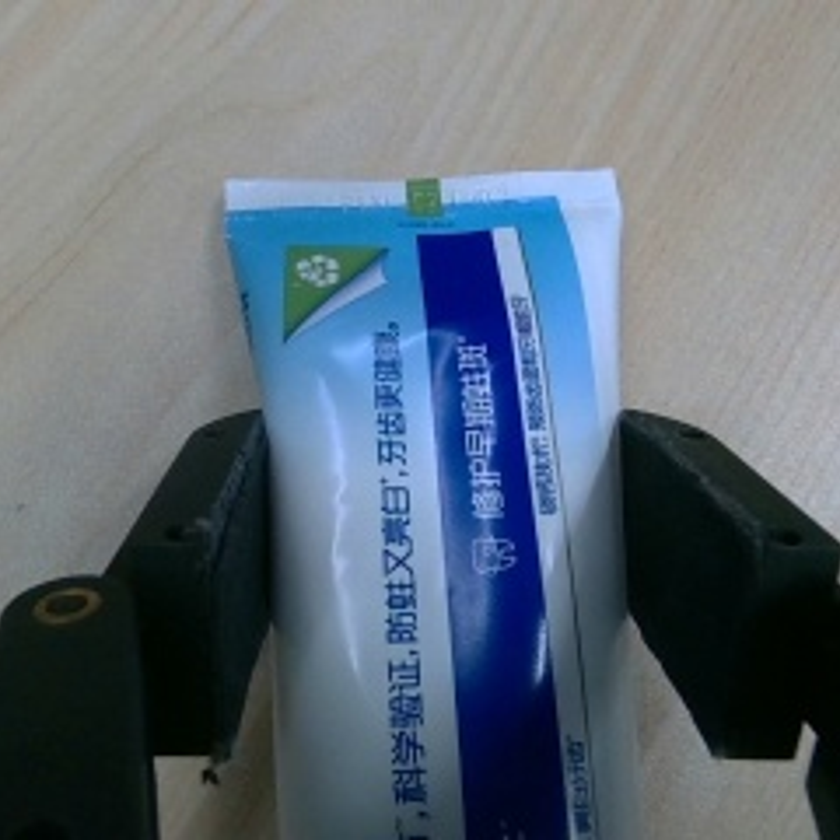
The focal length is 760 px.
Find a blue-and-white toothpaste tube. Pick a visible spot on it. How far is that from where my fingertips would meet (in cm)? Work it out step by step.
Where the fingertips would meet: at (443, 470), depth: about 11.4 cm
Blue-and-white toothpaste tube: at (432, 288), depth: about 8.9 cm
Ahead = object depth - fingertip depth = 8.9 - 11.4 = -2.5 cm
Right of the fingertips: about -0.3 cm
Down from the fingertips: about -2.3 cm
Total distance = sqrt(ahead^2 + right^2 + down^2) = sqrt((-2.5)^2 + (-0.3)^2 + (-2.3)^2) = 3.4 cm
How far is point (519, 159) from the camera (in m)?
0.123
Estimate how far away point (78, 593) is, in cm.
6.6
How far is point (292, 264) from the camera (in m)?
0.091
